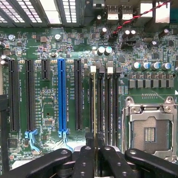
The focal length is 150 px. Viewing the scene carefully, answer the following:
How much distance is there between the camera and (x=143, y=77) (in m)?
0.195

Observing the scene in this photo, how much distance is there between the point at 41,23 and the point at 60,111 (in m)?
0.110

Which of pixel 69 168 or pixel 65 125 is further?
pixel 65 125

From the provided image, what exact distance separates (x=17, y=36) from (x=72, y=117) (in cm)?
12.7

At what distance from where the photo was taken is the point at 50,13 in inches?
6.05

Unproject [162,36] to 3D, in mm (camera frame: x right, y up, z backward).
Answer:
(96, 69, -192)

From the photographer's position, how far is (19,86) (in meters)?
0.186

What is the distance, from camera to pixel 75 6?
5.53 inches

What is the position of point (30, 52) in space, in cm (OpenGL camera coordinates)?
(-7.6, 4.7, -18.6)

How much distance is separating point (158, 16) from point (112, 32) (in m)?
0.052

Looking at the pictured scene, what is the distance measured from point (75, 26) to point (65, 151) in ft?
0.498

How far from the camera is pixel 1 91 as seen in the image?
0.181 m

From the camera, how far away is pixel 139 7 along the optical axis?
167 mm

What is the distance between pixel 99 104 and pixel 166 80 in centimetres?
9.3

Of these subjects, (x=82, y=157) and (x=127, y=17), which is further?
(x=127, y=17)

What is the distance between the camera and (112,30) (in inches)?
7.48

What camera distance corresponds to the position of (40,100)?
0.618ft

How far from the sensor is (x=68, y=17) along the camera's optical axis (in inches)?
6.38

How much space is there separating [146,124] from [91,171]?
0.461 feet

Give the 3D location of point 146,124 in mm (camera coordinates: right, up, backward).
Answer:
(76, -47, -194)
